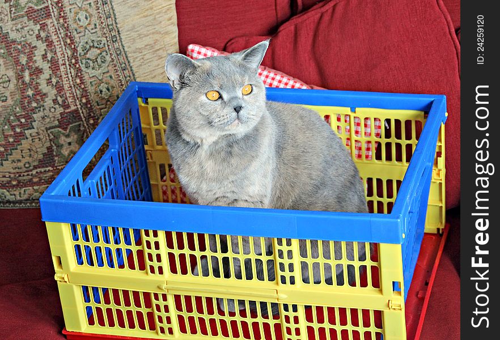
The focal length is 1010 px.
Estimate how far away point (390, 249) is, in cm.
111.3
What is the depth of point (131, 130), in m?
1.44
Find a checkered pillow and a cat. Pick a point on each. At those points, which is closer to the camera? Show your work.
Checkered pillow: at (263, 71), depth ≈ 147.1 cm
Cat: at (253, 149), depth ≈ 123.9 cm
Depths: 123.9 < 147.1
Closer to the camera: cat
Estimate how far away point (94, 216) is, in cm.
118.8
